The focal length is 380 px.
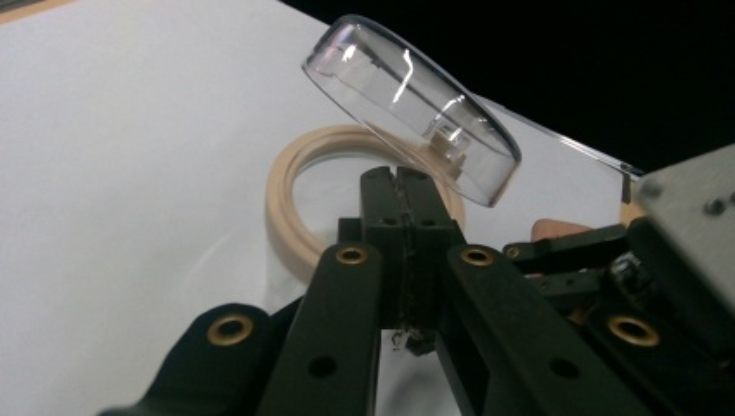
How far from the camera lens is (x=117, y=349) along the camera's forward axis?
0.180 m

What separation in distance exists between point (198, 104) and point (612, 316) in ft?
0.981

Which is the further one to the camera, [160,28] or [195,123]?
[160,28]

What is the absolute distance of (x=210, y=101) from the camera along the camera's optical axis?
293 millimetres

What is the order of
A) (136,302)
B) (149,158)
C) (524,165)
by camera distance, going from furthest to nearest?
(524,165)
(149,158)
(136,302)

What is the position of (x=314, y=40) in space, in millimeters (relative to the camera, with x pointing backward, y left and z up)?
(-373, 52, 167)

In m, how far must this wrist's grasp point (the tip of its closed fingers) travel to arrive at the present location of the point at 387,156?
0.068

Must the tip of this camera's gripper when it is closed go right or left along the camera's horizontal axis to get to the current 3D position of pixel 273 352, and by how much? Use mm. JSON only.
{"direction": "left", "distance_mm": 20}

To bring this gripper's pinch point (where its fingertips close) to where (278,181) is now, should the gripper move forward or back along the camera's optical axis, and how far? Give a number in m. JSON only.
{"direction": "forward", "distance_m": 0.036}

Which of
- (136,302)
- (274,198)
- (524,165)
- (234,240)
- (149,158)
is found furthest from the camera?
(524,165)

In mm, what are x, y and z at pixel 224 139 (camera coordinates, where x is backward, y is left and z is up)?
(-273, 104, 50)

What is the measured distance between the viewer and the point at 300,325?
60 millimetres

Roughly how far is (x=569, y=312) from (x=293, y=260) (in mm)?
123

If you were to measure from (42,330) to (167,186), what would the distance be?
0.099m

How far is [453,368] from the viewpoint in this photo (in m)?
0.076

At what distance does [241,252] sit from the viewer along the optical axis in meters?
0.223

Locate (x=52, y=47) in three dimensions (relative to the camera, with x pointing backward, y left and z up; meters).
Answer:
(-0.292, 0.245, 0.125)

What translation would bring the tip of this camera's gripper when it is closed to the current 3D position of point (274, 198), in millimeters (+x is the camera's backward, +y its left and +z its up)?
(-30, 39, -1)

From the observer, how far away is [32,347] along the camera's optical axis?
0.569 ft

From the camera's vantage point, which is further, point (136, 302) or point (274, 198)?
point (136, 302)

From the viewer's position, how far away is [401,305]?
0.088 m

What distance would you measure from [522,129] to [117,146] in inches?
13.27

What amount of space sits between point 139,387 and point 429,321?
0.157 meters

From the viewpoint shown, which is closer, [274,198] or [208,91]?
[274,198]

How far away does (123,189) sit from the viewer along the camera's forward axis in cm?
23.2

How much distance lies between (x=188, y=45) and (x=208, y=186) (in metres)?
0.161

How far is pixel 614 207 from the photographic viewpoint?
1.059 ft
